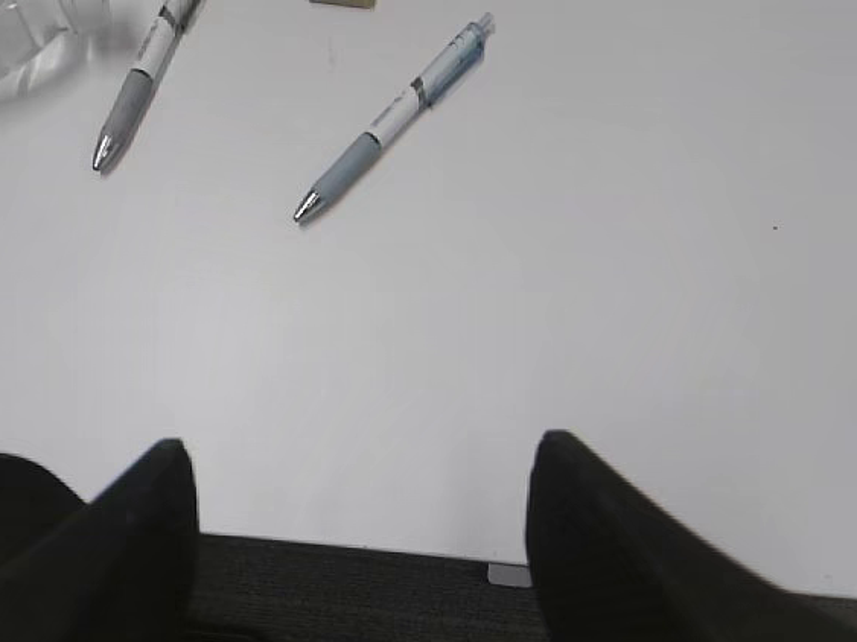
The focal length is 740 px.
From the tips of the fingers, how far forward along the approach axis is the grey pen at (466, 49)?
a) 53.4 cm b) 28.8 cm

b)

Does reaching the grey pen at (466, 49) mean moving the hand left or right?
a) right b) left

a)

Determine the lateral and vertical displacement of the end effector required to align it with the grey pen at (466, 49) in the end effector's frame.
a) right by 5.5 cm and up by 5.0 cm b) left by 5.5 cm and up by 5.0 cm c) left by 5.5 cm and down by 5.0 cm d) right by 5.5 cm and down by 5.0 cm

a)

